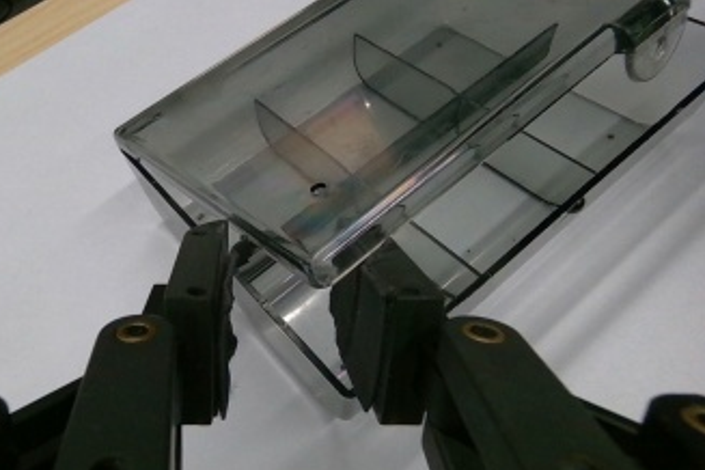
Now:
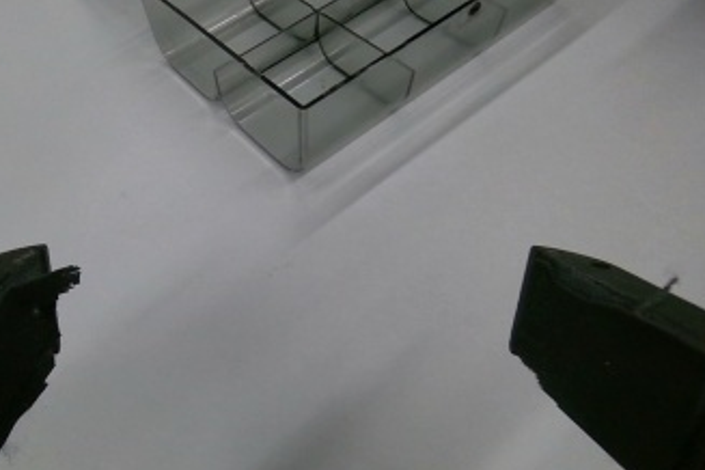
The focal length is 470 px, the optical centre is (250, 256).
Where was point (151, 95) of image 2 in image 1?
[148, 270]
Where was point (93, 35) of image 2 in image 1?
[82, 177]
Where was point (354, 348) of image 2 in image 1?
out of view
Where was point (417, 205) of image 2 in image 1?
hidden
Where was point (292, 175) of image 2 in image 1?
[326, 407]
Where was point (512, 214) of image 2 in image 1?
out of view
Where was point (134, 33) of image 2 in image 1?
[130, 176]
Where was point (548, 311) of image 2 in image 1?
on the gripper
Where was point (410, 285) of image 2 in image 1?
out of view
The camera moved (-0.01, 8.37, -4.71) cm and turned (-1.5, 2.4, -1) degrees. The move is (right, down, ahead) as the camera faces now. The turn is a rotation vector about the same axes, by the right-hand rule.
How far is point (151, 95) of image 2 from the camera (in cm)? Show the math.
Same point in image 1: (148, 270)
Lens distortion: small
Without the rotation = (148, 270) rotated by (1.5, -2.4, 1) degrees = (127, 256)
Shift in y = 256 - 95 = 161 px
Pixels from centre = 256 - 256 = 0 px
Depth = (focal length × move down - pixels from centre × move ahead) / shift = (470 × 8.37 - 0 × (-4.71)) / 161 = (3933.9 - 0) / 161 = 3933.9 / 161 = 24.4 cm
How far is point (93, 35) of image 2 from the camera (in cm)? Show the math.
Same point in image 1: (82, 177)
Lens distortion: small
Without the rotation = (82, 177) rotated by (1.5, -2.4, 1) degrees = (60, 160)
Shift in y = 160 - 35 = 125 px
Pixels from centre = 160 - 256 = -96 px
Depth = (focal length × move down - pixels from centre × move ahead) / shift = (470 × 8.37 - (-96) × (-4.71)) / 125 = (3933.9 - 452.16) / 125 = 3481.74 / 125 = 27.9 cm
